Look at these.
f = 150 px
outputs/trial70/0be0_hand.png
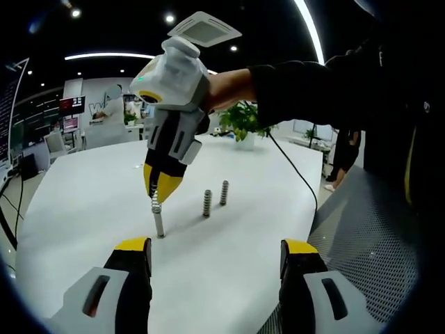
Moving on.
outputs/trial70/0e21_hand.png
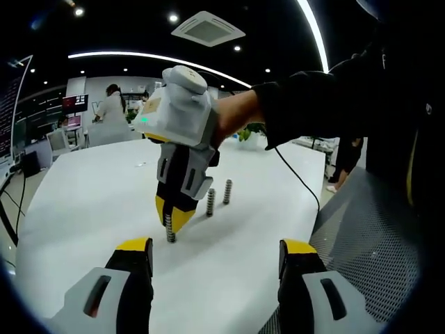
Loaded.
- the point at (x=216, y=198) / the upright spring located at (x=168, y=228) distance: 17.4 centimetres
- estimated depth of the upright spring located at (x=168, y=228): 19.8 centimetres
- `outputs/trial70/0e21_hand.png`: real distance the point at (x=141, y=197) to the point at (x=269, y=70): 521.6 centimetres
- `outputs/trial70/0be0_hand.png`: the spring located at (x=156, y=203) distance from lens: 19.4 centimetres
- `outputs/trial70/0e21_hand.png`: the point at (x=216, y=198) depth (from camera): 35.7 centimetres
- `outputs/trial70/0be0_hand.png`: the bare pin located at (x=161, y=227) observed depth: 21.2 centimetres
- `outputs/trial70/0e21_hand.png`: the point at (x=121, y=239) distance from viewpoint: 18.8 centimetres
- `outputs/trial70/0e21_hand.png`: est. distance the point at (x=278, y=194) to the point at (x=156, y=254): 35.8 centimetres
